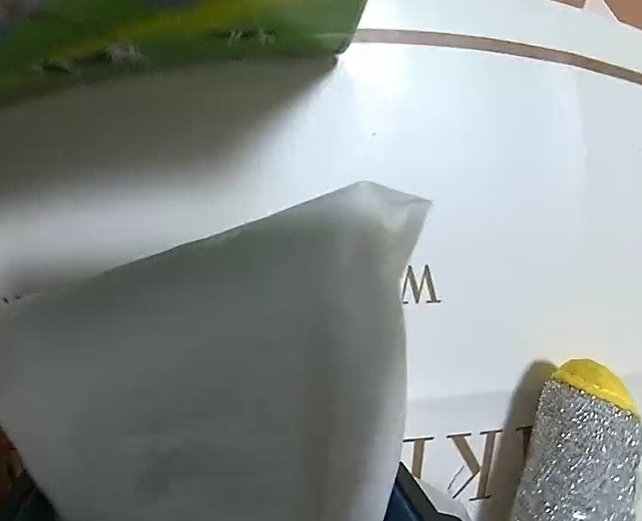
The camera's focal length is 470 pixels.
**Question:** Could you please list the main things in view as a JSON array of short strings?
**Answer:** ["white paper-like sheet or bag", "shiny green item", "glittery silver object with a yellow tip", "white surface with brown lettering"]

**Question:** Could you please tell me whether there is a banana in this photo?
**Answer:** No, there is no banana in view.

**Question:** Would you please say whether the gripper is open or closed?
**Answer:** It isn't possible to tell whether the gripper is open or closed, because its jaws can't be clearly seen.

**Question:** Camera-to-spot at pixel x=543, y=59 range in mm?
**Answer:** It's roughly 133 millimeters from the lens.

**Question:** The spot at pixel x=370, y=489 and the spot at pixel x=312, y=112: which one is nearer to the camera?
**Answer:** The nearer one is the spot at pixel x=370, y=489.

